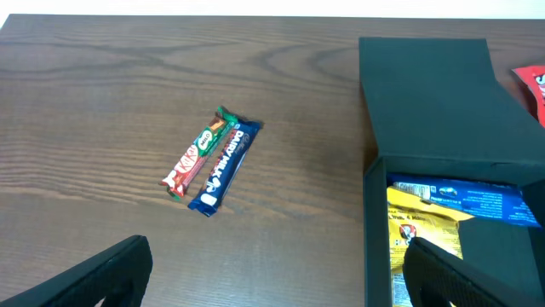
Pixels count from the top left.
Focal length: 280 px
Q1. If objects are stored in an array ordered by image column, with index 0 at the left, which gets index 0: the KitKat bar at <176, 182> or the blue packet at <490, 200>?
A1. the KitKat bar

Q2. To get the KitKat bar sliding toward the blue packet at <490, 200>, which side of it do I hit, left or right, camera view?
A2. left

